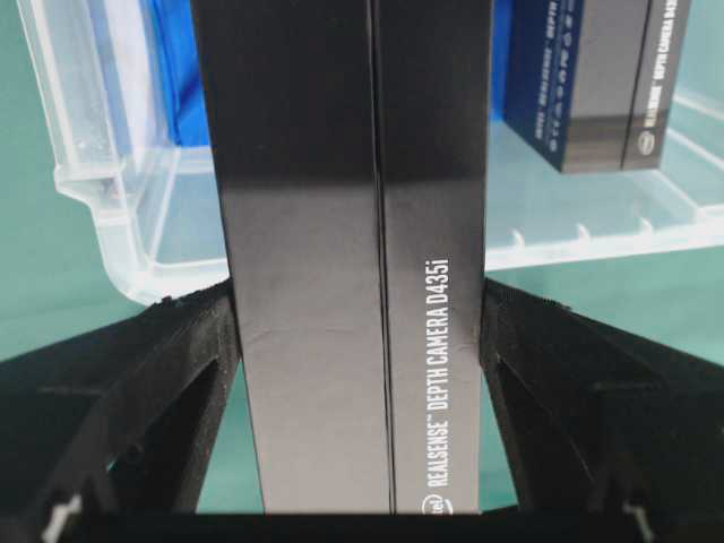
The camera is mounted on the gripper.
From the viewpoint of this photo, the spot at pixel column 644, row 80 is 34.4 cm away.
From where the picture was taken, the spot at pixel column 466, row 298 is about 15.4 cm away.
The distance between the lens and the spot at pixel column 160, row 182 is 35.3 cm.
From the look of it, the spot at pixel column 446, row 500 is 17.4 cm from the camera.
Of the spot at pixel column 26, row 346 and the spot at pixel column 645, row 108, the one sitting further away is the spot at pixel column 26, row 346.
Measured point to point, the spot at pixel column 446, row 500 and the spot at pixel column 26, row 346 are 38.7 cm apart.
